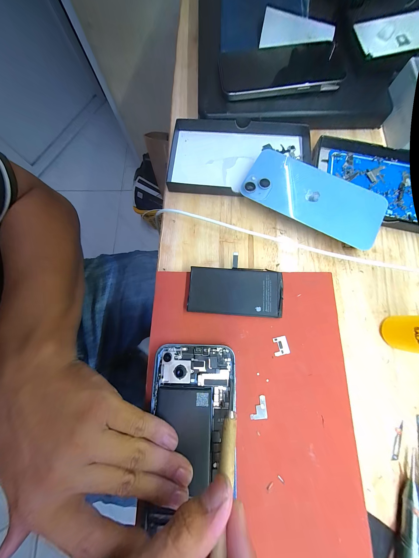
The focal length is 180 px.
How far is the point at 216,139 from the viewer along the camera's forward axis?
0.835ft

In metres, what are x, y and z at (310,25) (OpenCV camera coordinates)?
(0.131, -0.329, 0.232)

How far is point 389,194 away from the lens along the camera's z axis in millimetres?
216

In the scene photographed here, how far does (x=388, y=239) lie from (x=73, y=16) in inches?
49.39

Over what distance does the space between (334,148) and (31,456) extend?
411mm

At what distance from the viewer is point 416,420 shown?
17.0cm

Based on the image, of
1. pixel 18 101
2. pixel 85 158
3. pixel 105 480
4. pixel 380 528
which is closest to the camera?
pixel 105 480

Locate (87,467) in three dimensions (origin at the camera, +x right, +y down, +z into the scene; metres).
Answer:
(-0.086, 0.133, 0.126)

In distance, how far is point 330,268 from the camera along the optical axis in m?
0.21

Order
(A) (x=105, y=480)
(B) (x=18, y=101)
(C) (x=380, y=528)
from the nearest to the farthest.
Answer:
(A) (x=105, y=480) < (C) (x=380, y=528) < (B) (x=18, y=101)

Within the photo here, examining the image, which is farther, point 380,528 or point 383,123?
point 383,123

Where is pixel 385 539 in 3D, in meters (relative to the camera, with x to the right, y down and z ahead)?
(0.151, 0.224, 0.153)

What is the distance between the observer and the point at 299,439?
0.16 m

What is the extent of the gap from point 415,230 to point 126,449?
1.202 feet

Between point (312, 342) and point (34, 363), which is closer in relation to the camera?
point (34, 363)

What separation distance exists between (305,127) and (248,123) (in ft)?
0.24

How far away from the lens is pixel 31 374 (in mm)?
137

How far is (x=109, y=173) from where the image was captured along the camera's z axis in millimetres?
1080

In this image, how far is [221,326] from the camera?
0.18 metres

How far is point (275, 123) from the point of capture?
23.3cm

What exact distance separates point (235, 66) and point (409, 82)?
0.21 meters

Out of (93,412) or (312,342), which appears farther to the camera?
(312,342)

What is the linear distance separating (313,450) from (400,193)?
0.30 m
